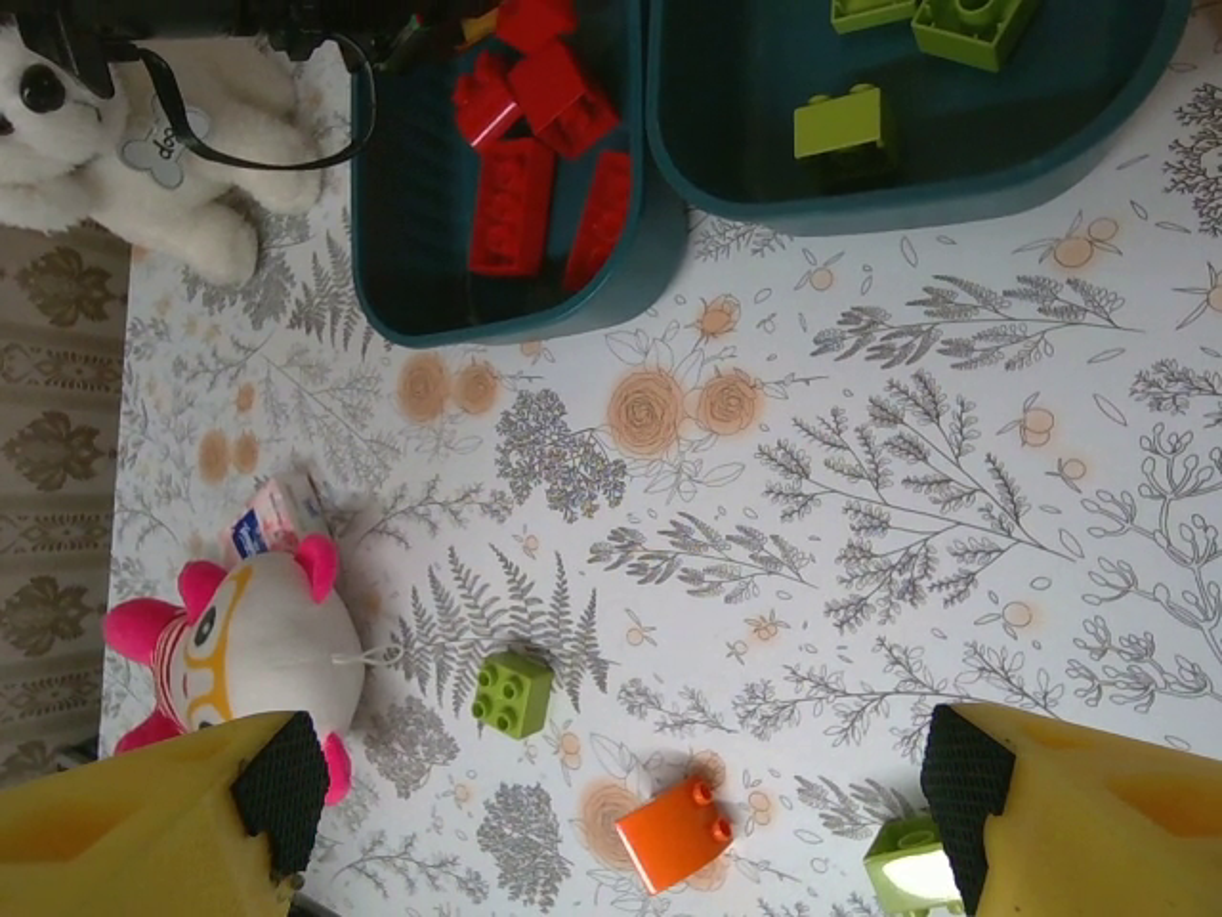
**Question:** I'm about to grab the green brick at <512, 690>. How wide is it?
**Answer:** approximately 3.7 centimetres

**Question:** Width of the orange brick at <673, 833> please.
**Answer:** approximately 4.4 centimetres

